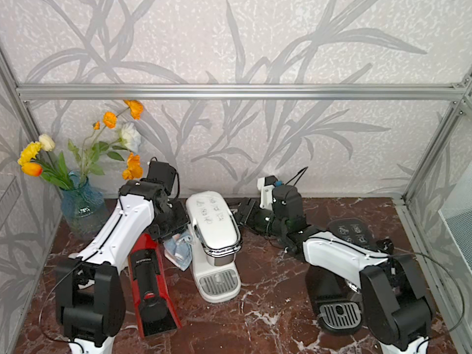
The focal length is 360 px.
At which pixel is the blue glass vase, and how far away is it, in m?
(77, 203), 1.051 m
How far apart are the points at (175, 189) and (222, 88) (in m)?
0.41
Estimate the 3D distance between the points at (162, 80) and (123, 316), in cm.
64.5
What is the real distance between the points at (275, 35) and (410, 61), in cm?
35.9
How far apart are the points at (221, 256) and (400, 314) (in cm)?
38.1
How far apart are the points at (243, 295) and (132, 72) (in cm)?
66.3
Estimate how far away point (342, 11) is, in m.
0.84
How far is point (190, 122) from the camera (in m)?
1.06
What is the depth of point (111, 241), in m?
0.59
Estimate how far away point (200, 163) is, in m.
1.18
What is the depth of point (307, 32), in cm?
87.3
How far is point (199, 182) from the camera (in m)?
1.23
